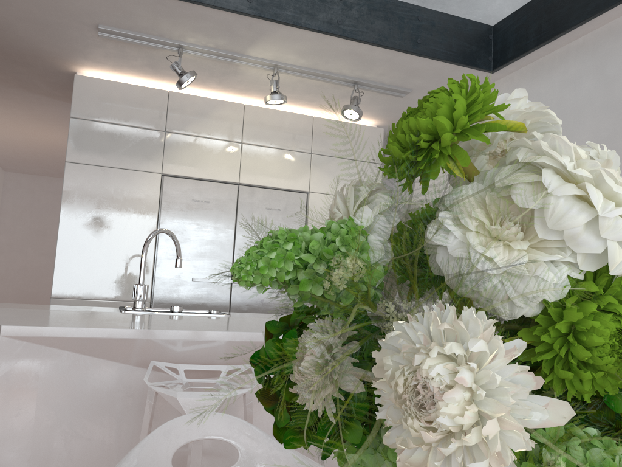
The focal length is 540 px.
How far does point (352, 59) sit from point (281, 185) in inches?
45.8

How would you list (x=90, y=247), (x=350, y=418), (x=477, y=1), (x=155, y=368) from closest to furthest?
(x=350, y=418)
(x=155, y=368)
(x=477, y=1)
(x=90, y=247)

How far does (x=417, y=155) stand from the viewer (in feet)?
1.00

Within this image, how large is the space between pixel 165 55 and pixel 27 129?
2.72 meters

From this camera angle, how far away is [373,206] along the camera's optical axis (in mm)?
333

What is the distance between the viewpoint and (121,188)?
148 inches

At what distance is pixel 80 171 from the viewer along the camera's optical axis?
3671 mm

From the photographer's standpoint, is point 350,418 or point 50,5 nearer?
point 350,418

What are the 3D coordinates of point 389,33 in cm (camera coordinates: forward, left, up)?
(319, -47, 119)

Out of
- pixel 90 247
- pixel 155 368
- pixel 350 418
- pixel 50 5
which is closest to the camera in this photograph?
pixel 350 418

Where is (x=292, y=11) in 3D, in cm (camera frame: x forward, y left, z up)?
(298, 10, 123)

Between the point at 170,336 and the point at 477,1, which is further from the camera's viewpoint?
the point at 477,1

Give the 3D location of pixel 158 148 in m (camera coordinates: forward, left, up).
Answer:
(3.87, 1.09, 0.61)

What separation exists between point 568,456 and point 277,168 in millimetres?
4006

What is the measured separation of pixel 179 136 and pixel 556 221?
12.7ft

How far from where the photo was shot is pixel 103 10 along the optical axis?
2954 mm

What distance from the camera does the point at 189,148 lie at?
3947mm

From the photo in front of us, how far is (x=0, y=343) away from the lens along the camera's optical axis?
1.75 metres

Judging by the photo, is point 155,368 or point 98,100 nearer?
point 155,368

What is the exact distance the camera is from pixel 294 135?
13.9ft

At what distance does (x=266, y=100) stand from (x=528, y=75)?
5.35 feet

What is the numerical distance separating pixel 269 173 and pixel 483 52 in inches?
68.2

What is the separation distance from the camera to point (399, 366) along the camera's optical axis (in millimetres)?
252
